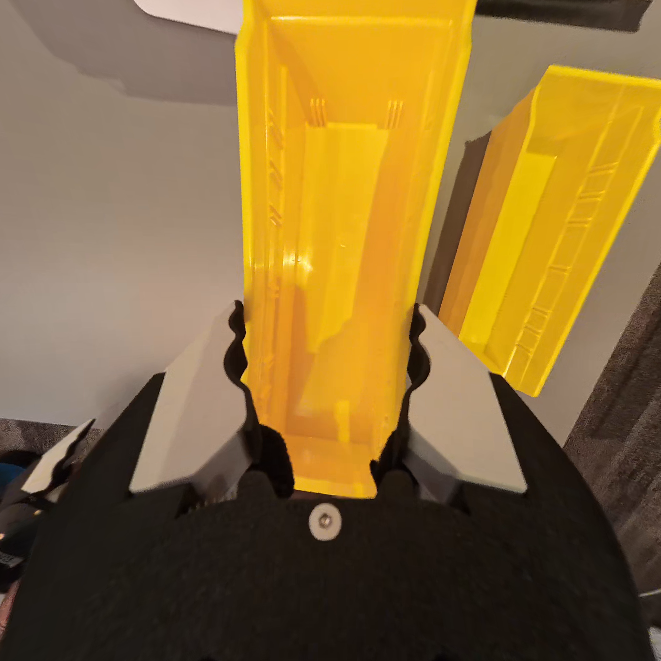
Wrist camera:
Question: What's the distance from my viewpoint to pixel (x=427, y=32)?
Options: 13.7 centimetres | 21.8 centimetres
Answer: 13.7 centimetres

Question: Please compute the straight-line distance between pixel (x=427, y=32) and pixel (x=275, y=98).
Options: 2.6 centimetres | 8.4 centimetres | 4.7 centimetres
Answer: 8.4 centimetres

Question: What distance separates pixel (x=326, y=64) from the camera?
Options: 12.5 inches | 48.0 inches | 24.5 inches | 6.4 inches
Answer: 6.4 inches

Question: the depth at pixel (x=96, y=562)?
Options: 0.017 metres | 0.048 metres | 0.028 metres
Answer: 0.048 metres

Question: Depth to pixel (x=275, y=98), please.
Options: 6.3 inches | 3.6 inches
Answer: 6.3 inches

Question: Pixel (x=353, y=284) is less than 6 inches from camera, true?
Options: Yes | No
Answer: No

